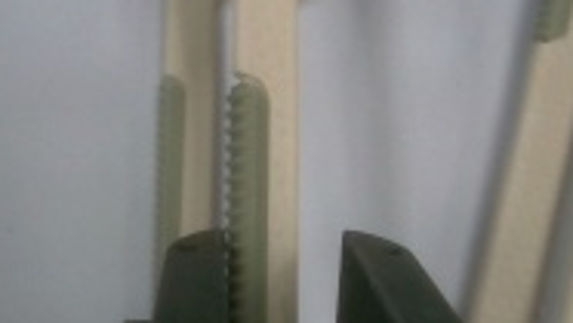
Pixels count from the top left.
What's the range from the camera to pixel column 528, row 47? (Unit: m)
I'd say 0.149 m.

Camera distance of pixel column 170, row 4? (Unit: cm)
About 14.5 cm.

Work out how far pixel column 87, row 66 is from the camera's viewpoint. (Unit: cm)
Close to 14.7 cm.

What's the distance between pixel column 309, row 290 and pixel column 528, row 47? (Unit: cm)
Somewhere around 6.9 cm.

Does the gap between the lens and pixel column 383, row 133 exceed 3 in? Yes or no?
Yes

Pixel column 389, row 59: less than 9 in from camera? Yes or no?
Yes

